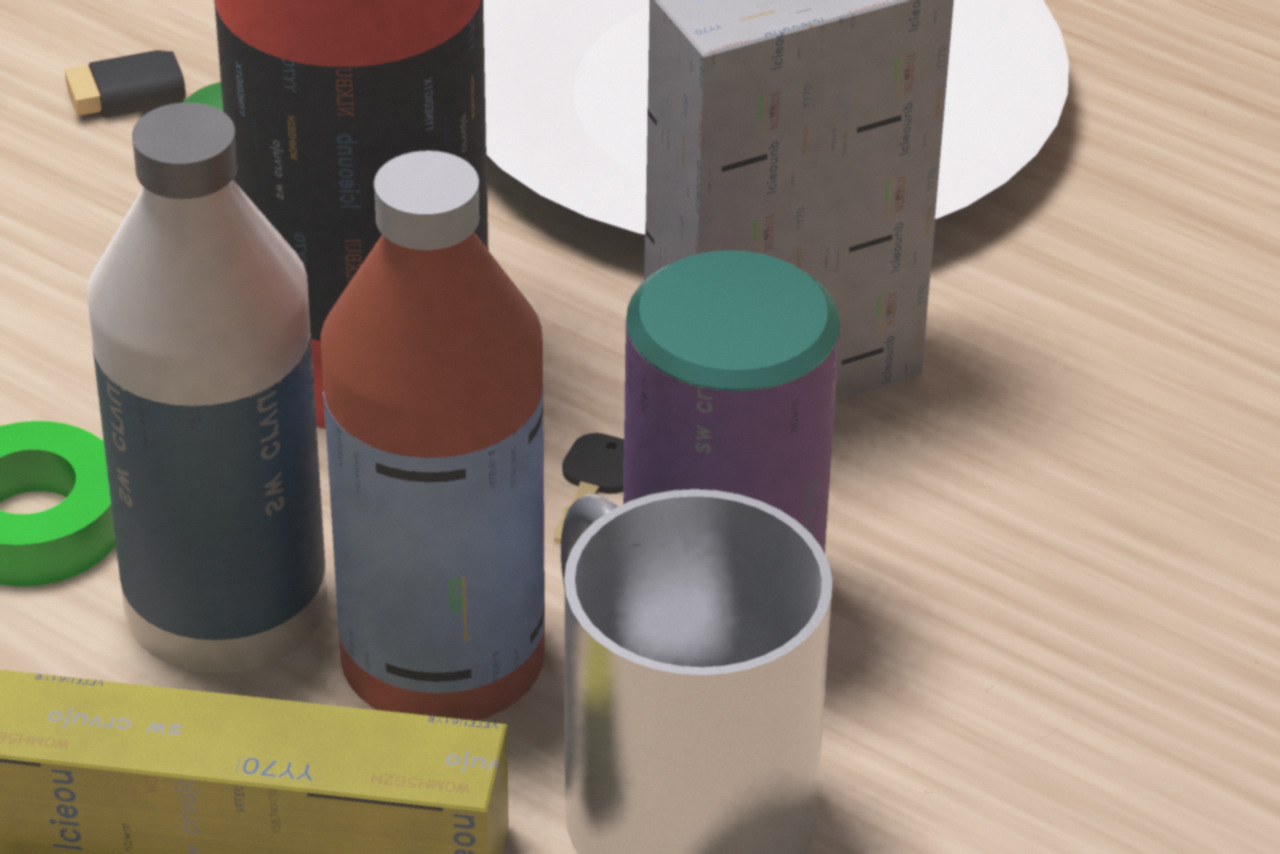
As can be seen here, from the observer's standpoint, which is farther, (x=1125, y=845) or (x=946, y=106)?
(x=946, y=106)

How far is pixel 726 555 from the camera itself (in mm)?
1057

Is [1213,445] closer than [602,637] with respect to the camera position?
No

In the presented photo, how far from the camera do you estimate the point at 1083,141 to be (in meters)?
1.346

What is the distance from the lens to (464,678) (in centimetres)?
109.5

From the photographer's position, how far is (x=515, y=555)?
3.524ft

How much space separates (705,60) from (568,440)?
0.169 meters

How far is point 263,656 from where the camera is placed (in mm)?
1124

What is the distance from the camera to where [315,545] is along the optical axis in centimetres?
111.9

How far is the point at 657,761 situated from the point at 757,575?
2.94 inches

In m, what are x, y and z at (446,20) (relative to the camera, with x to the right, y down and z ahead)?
(-0.062, -0.130, 1.118)

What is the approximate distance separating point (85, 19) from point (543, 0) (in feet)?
0.604

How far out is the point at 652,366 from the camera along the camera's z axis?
106.1 cm

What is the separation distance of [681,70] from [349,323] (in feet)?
0.522

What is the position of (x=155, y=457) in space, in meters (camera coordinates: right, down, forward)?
(-0.148, 0.009, 1.066)

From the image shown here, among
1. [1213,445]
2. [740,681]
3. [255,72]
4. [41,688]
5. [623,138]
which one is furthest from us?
[623,138]

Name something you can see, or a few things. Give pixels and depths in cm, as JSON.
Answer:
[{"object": "mug", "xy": [684, 724], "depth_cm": 100.0}, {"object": "key", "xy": [593, 468], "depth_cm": 119.6}]

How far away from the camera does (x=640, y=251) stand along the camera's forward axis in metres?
1.291
